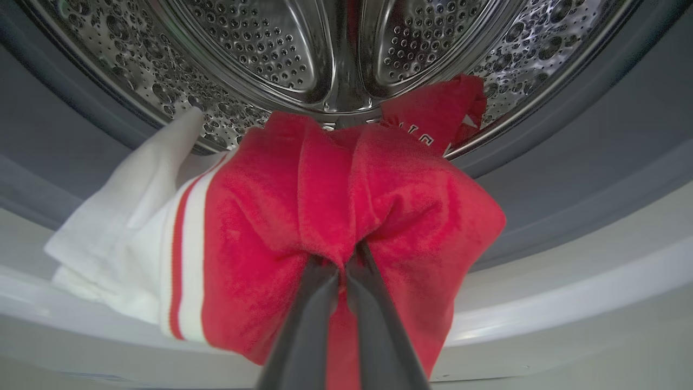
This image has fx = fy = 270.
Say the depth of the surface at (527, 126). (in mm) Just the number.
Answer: 160
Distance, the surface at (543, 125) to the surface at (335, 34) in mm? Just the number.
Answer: 323
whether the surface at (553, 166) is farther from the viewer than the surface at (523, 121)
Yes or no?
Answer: no
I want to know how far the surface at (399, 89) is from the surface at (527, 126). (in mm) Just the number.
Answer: 296
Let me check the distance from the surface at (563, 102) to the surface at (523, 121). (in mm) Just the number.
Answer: 22
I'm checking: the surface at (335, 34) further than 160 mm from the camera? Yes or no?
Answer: yes
